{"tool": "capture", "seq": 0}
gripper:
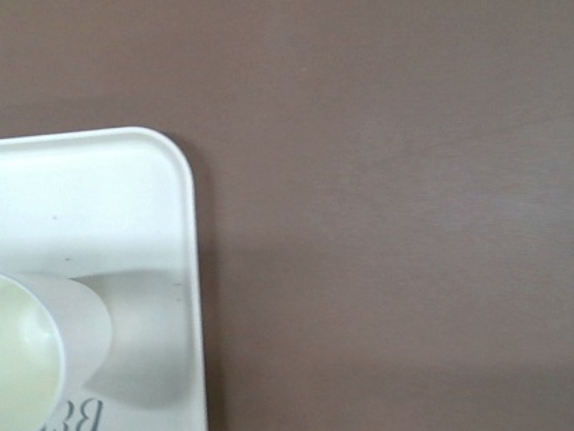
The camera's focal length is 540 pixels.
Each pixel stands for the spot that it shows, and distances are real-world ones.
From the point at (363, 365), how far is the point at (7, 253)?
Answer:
20.8 cm.
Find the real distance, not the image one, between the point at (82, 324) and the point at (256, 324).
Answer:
9.0 cm.
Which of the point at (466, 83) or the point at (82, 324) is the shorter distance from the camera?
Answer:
The point at (82, 324).
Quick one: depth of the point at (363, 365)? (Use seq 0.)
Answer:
28.3 cm.
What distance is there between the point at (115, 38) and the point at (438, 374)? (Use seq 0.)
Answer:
25.2 cm.
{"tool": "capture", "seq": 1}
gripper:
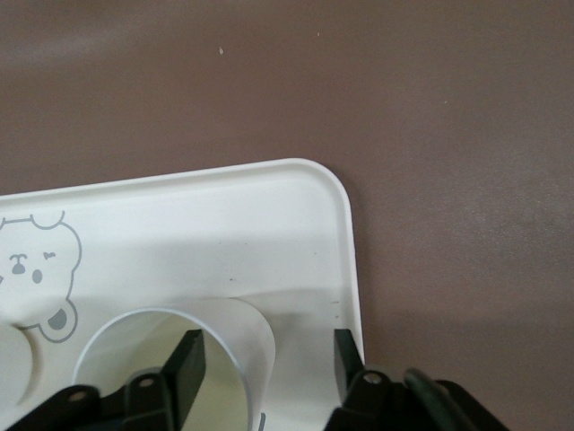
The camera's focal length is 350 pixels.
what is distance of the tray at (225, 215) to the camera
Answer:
21.8 cm.
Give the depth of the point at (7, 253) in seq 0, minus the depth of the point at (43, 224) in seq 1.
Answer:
4.7 cm.
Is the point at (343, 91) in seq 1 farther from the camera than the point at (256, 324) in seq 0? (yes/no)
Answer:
No.
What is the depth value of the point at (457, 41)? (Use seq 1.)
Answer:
20.2 cm.
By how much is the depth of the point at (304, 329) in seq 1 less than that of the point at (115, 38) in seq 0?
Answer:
9.3 cm.
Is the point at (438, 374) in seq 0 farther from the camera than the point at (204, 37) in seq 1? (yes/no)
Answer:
Yes.
